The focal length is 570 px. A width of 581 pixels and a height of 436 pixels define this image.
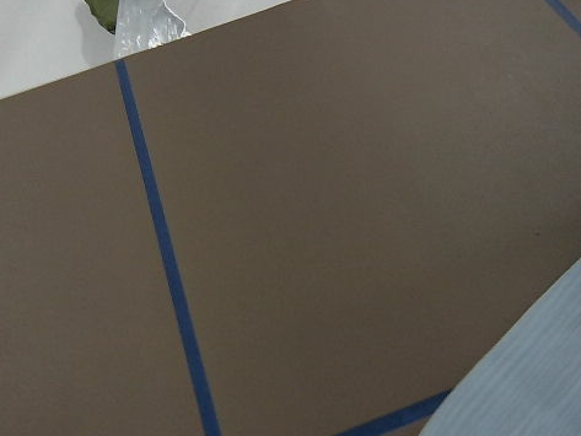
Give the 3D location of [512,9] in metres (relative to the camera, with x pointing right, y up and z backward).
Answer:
(0.207, 0.195, -0.526)

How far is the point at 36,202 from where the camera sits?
478 millimetres

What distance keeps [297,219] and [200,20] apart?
35.1cm

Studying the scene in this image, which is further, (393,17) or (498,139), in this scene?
(393,17)

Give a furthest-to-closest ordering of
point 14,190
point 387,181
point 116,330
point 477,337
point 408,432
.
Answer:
point 14,190 → point 387,181 → point 116,330 → point 477,337 → point 408,432

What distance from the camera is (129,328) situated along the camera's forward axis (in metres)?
0.41

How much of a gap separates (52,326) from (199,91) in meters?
0.24

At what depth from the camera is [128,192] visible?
0.47 meters

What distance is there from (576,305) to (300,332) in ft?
0.61

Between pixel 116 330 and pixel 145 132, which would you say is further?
pixel 145 132

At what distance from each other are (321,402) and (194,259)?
0.462 ft

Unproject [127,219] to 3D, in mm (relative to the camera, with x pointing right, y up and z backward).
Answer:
(-131, -1, -459)

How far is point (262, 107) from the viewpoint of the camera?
19.76 inches

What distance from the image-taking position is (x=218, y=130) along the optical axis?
494 millimetres

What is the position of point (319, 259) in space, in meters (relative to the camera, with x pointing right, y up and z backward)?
(0.022, -0.031, -0.424)

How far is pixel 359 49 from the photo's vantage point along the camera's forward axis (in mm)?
523

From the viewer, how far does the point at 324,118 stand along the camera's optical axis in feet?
1.60

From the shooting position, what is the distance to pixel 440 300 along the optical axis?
0.40 m

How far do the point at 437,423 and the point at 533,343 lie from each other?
8.2 centimetres

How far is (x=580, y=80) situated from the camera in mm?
477

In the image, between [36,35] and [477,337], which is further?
[36,35]

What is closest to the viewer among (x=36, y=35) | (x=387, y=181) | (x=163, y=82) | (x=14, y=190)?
(x=387, y=181)

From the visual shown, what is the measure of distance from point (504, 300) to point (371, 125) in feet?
0.58
